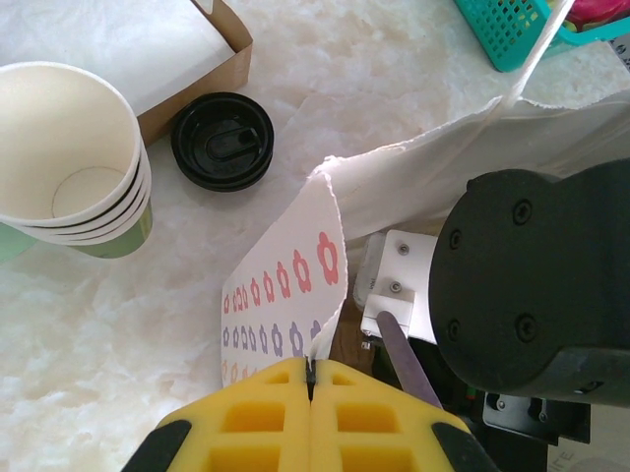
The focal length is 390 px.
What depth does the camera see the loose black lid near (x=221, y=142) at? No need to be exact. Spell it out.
thirty-six centimetres
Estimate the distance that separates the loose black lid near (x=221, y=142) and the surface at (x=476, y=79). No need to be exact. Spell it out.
thirty-four centimetres
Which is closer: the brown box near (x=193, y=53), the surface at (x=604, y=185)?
the surface at (x=604, y=185)
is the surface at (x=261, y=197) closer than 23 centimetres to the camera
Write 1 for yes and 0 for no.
0
